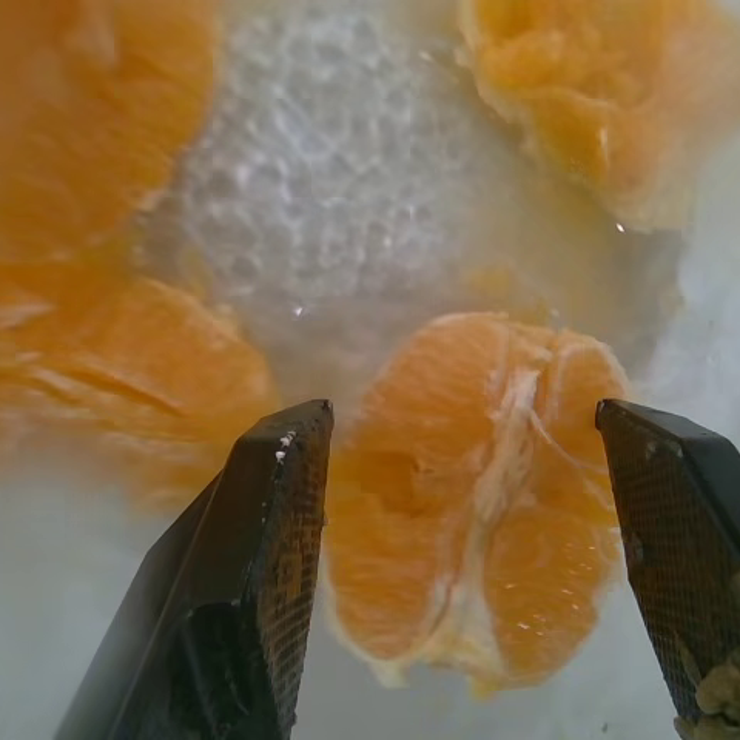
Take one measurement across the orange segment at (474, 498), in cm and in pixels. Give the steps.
Real size ≈ 6.3 cm
Opposite edges: (460, 668), (490, 311)
Apparent size = √((490 − 460)² + (668 − 311)²) = 358 px
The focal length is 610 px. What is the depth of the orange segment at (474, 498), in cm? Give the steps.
Distance from the camera = focal length × real size ÷ apparent size = 610 × 6.3 ÷ 358 = 10.7 cm
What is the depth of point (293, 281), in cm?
10.9
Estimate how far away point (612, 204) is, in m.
0.11
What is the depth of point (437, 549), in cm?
10.4
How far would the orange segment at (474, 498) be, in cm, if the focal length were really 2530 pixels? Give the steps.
Distance from the camera = focal length × real size ÷ apparent size = 2530 × 6.3 ÷ 358 = 44.5 cm
